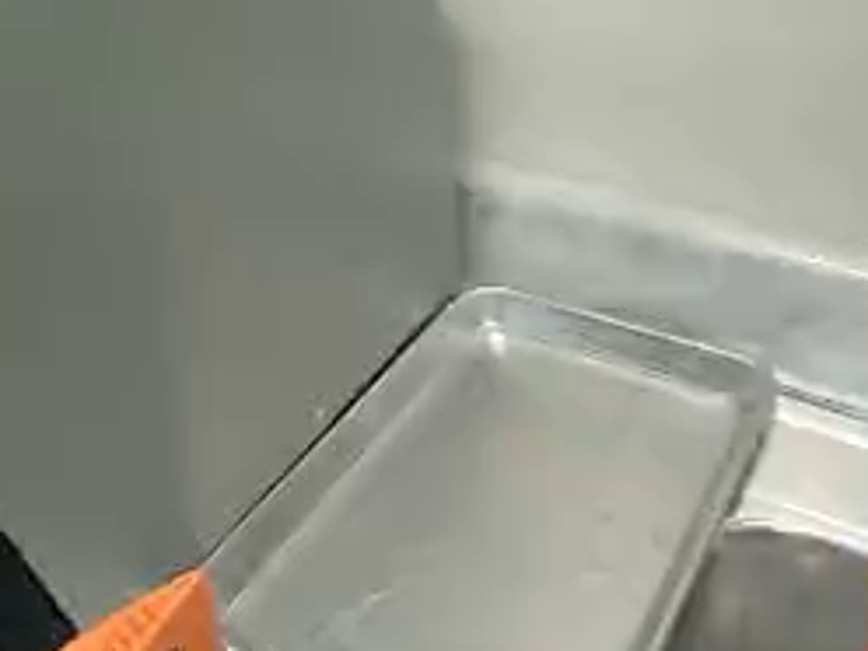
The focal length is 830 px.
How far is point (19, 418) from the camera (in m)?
0.312
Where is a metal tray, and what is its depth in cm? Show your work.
Pixel: (463, 575)
Endpoints: (328, 434), (675, 608)
Size in the image = √((675 - 328)² + (608 - 434)²) = 388 px
Physical size ≈ 23.1 cm
Depth = focal length × physical size / size in the image = 830 × 23.1 / 388 = 49.4 cm
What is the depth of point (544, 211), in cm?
58.4
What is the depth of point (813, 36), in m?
0.460
